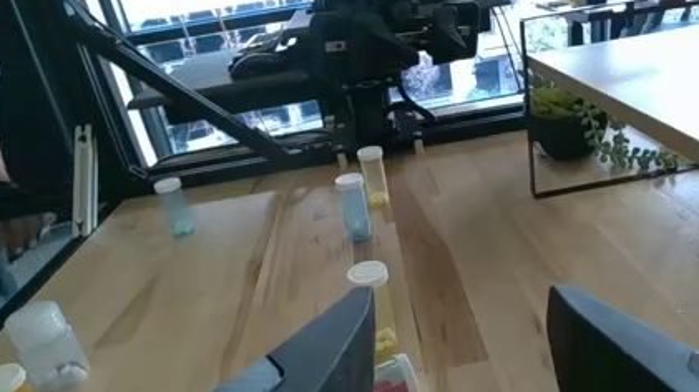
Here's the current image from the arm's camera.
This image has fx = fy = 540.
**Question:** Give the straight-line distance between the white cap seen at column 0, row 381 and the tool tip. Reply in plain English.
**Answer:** From the fingertips, the distance to the white cap seen at column 0, row 381 comes to 12.8 inches.

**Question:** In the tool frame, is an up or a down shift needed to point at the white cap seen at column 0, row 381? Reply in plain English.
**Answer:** To aim directly at the white cap seen at column 0, row 381, the end effector must shift, in its own frame, down.

